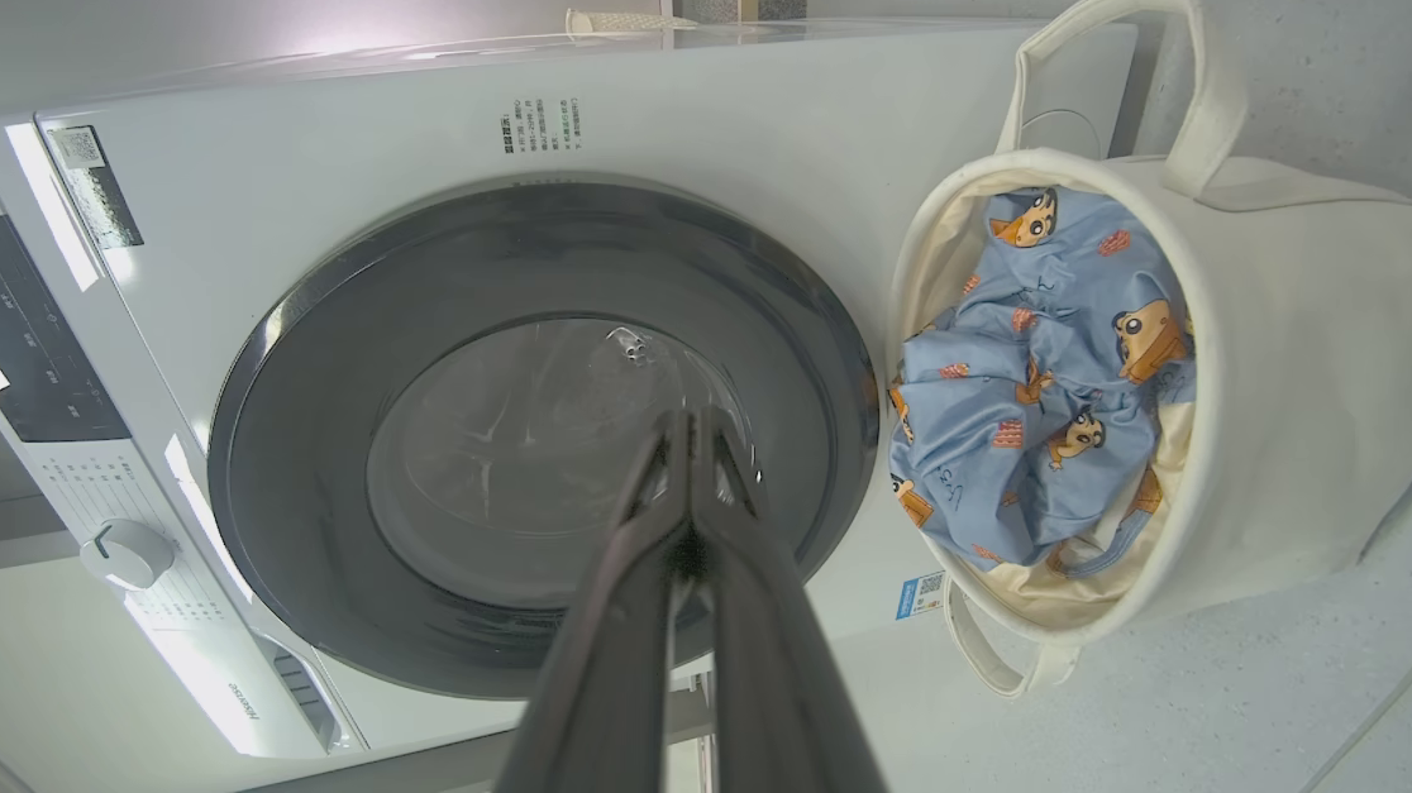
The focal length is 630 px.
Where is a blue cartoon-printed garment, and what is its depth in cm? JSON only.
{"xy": [1043, 367], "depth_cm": 40.8}
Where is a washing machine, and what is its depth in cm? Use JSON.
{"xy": [328, 291], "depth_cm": 34.8}
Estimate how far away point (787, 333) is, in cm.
44.2
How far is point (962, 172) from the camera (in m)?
0.39
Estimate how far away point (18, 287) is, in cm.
34.5
